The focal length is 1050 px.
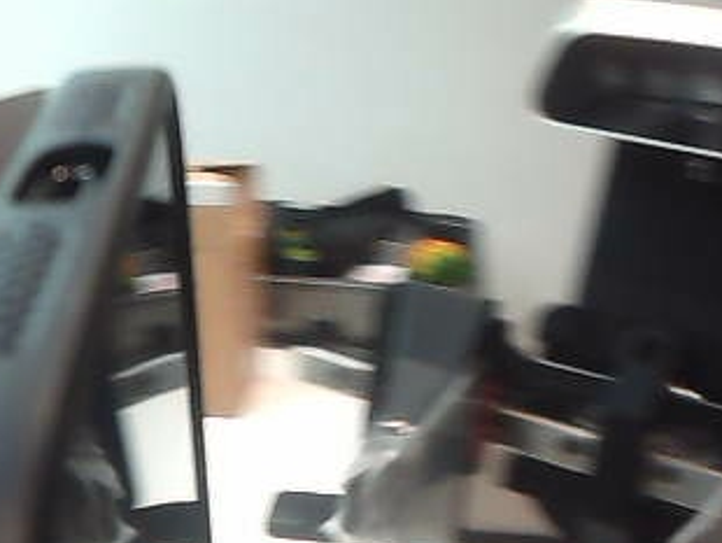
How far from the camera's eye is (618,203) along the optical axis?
0.905 feet

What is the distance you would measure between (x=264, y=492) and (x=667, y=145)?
0.913m

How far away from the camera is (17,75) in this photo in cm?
180.4

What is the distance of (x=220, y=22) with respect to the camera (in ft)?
5.780

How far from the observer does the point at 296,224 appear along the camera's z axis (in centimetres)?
169.3

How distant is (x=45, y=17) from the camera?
1771 mm

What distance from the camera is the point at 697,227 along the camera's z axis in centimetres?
27.4

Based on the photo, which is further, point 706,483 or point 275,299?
point 275,299

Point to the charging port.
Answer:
[66, 171]

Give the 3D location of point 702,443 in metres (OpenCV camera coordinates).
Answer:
(0.076, 0.039, 0.247)

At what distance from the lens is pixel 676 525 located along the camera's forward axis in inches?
9.81

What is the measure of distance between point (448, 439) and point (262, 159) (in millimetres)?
1613

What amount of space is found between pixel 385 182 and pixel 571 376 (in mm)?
1580

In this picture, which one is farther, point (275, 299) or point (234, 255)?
point (275, 299)

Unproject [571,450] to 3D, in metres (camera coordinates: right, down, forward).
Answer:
(0.050, 0.043, 0.261)

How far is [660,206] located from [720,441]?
0.061m

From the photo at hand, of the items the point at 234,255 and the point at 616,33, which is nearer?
the point at 616,33

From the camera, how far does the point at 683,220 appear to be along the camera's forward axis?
0.274 metres
